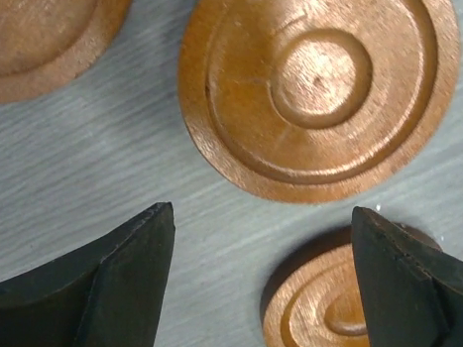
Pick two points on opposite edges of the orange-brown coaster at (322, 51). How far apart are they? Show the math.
Physical size: about 10.7 cm
Edges: (179, 62), (458, 62)
Apparent size = 458 - 179 = 279 px
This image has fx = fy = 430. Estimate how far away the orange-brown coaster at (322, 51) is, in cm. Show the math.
Depth = focal length * physical size / apparent size = 430 * 10.7 / 279 = 16.5 cm
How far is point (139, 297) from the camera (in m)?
0.110
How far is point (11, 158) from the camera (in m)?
0.172
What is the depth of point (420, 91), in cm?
17.3
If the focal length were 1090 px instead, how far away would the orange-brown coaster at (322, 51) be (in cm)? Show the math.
Depth = focal length * physical size / apparent size = 1090 * 10.7 / 279 = 41.8 cm
